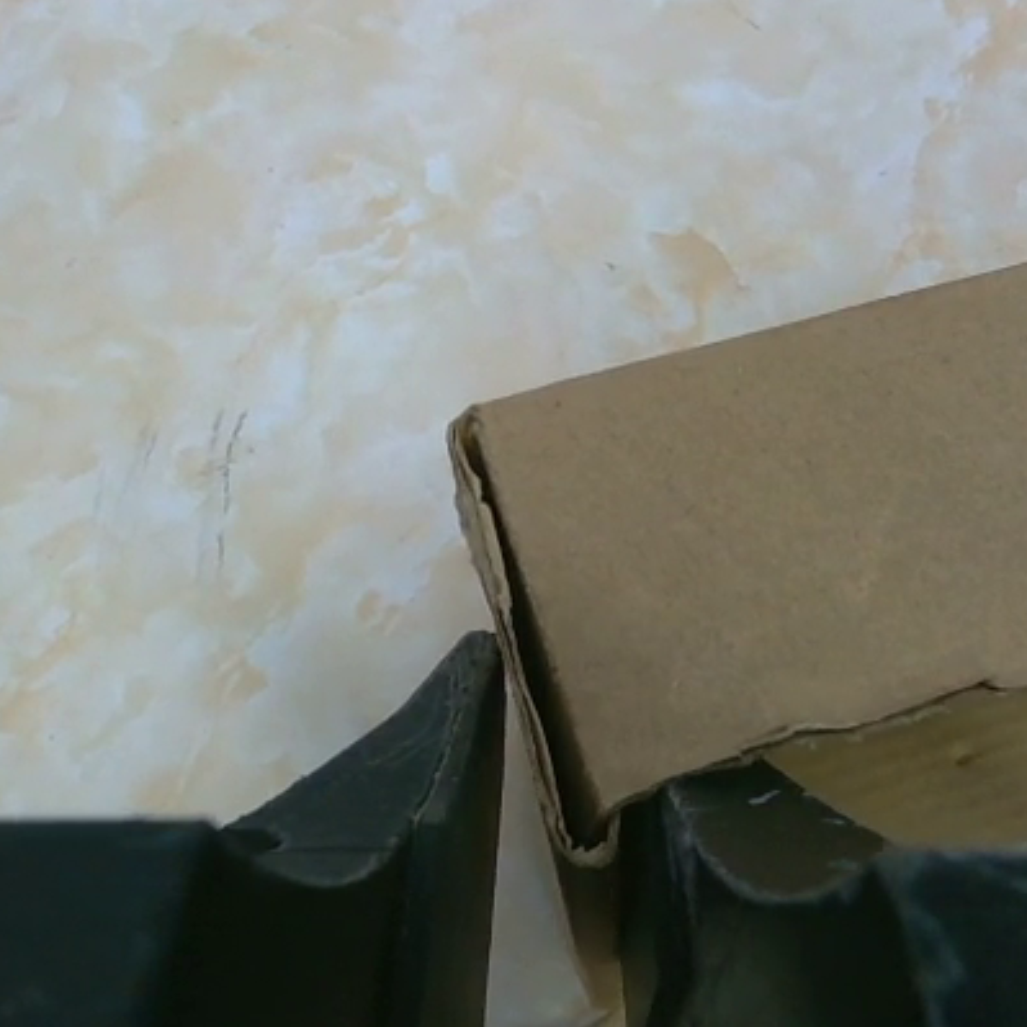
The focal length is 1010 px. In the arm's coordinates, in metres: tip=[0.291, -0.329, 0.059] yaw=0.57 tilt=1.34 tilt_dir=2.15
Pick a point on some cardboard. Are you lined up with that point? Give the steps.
Cardboard: at (845, 521)
Going straight down, the gripper lands at: (552, 653)
Offset right in the image: about 0.032 m
Offset up in the image: about -0.002 m
Image right, in the arm's axes = (cos(yaw), sin(yaw)) = (cos(0.57), sin(0.57)) = (0.842, 0.540)
Image up, in the arm's axes = (-sin(yaw), cos(yaw)) = (-0.540, 0.842)
Move = offset right * image right + offset up * image up = 0.032 * (0.842, 0.540) + (-0.002) * (-0.540, 0.842) = (0.028, 0.016) m
Target = tip + move = (0.291, -0.329) + (0.028, 0.016) = (0.319, -0.313) m
Length of the move = sqrt(0.028^2 + 0.016^2) = 0.032 m
Lined up (within 0.02 m)? 0.032 >= 0.02, so no
